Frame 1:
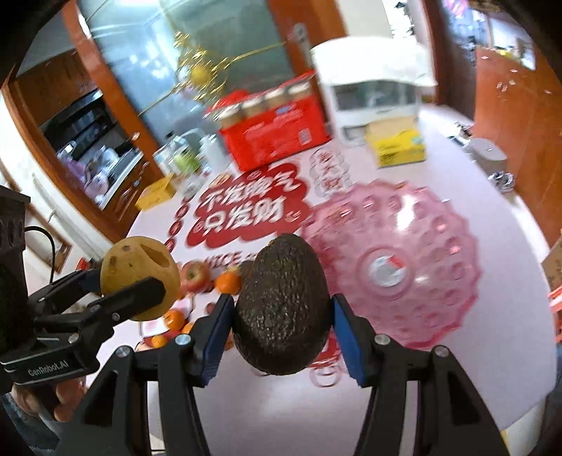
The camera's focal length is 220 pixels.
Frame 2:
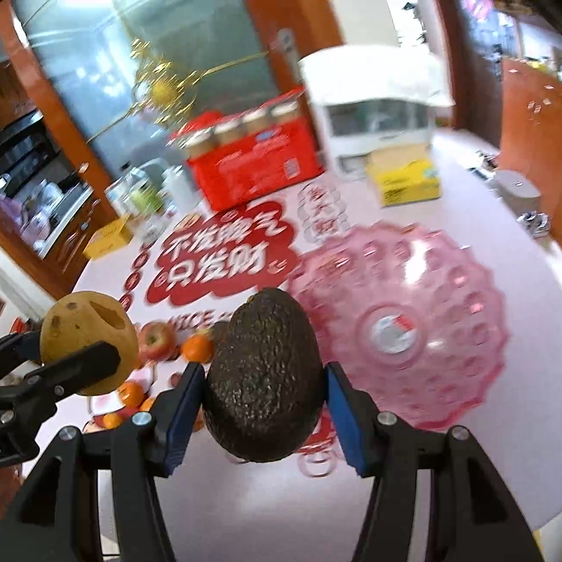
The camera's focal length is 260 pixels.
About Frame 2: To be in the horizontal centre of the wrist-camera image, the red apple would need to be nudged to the right.
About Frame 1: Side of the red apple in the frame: left.
